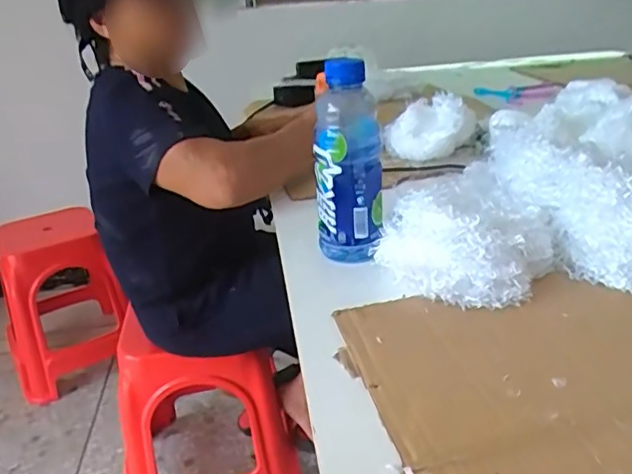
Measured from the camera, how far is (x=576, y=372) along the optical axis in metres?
0.43

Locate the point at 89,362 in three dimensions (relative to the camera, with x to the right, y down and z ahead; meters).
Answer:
(-0.717, 0.398, 1.795)

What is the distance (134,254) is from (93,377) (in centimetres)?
103.4

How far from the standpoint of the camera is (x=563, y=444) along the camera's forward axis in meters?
0.37

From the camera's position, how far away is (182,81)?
3.690ft

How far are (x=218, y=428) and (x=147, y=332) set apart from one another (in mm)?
646

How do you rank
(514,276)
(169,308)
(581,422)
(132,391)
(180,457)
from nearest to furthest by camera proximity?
(581,422) → (514,276) → (169,308) → (132,391) → (180,457)

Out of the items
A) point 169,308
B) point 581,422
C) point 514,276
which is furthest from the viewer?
point 169,308

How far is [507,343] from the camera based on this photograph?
0.47 m

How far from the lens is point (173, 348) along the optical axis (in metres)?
1.04

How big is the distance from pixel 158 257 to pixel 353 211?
0.49 meters

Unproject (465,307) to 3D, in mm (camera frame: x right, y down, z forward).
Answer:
(137, 64, 518)

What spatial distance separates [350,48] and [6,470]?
1.73 meters

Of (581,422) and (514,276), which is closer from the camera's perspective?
(581,422)

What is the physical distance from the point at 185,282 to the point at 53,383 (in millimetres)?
1053

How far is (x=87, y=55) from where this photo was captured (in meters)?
1.05

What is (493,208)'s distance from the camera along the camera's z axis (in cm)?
58.4

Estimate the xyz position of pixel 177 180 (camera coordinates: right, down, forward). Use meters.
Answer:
(-0.204, -0.084, 0.836)

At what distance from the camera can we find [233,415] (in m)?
1.67

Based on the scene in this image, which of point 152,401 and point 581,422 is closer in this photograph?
point 581,422

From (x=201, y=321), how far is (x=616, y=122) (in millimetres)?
721

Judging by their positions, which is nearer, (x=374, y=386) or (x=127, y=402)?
(x=374, y=386)

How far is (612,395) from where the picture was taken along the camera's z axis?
0.41 metres
